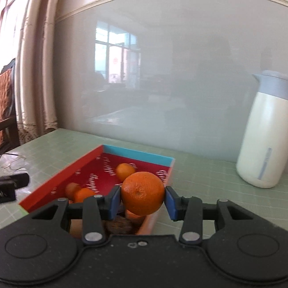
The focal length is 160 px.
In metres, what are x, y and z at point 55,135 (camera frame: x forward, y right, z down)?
(0.576, -0.340, -0.036)

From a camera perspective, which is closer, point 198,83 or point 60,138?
point 198,83

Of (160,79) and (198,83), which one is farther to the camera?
(160,79)

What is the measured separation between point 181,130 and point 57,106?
583mm

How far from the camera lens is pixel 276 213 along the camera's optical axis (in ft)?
0.745

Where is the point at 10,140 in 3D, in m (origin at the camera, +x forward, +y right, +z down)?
(0.656, -0.695, -0.027)

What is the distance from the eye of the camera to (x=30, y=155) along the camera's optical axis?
411mm

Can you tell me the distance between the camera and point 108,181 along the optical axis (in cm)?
33.1

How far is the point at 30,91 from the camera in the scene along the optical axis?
1.864 feet

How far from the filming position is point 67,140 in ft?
1.752

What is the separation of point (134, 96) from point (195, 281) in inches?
20.80

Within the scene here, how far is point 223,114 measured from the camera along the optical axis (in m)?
0.423

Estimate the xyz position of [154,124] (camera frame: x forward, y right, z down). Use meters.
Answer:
(0.523, 0.033, -0.060)

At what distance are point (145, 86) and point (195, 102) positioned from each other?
6.26 inches

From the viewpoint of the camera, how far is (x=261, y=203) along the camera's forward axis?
0.262 meters

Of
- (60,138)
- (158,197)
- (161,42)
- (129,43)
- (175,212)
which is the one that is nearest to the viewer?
(175,212)

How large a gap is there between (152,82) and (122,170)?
0.297 metres

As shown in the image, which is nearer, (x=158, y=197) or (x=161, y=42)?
(x=158, y=197)

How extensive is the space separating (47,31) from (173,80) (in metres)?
0.579

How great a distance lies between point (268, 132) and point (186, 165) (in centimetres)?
21.8

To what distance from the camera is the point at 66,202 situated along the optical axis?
83 mm

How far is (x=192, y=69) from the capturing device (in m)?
0.420

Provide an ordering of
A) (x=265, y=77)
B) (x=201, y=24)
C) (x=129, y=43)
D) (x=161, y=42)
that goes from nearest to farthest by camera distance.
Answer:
1. (x=265, y=77)
2. (x=201, y=24)
3. (x=161, y=42)
4. (x=129, y=43)
